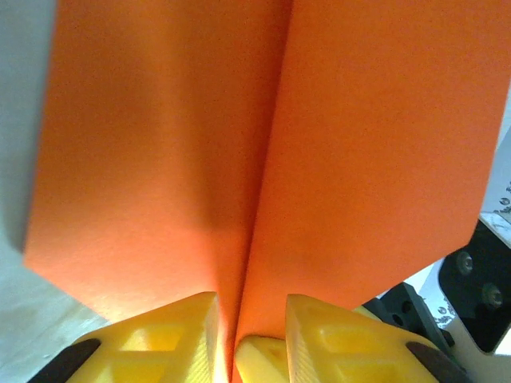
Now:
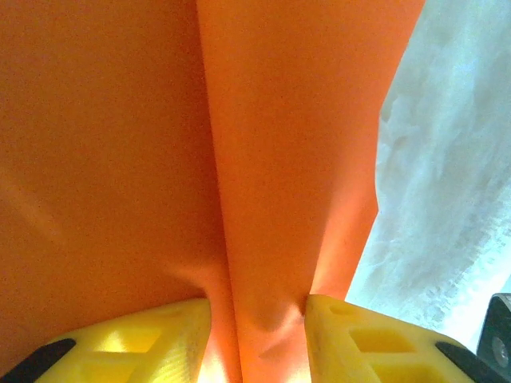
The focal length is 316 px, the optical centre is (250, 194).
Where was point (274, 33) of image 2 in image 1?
out of view
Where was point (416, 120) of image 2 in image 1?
hidden
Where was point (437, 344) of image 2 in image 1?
on the gripper
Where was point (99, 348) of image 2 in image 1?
on the gripper
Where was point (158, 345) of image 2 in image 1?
on the gripper
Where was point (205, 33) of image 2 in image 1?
out of view
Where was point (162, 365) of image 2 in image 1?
on the gripper
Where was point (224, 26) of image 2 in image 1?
out of view
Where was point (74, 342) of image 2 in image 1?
on the gripper
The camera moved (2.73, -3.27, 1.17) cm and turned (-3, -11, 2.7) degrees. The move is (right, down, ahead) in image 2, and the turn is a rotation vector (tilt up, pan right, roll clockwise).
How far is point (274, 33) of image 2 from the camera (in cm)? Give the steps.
Same point in image 1: out of view, so can't triangulate
Depth by eye ≈ 6.7 cm
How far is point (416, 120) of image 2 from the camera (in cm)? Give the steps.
Same point in image 1: hidden, so can't triangulate
Depth by eye ≈ 11.9 cm
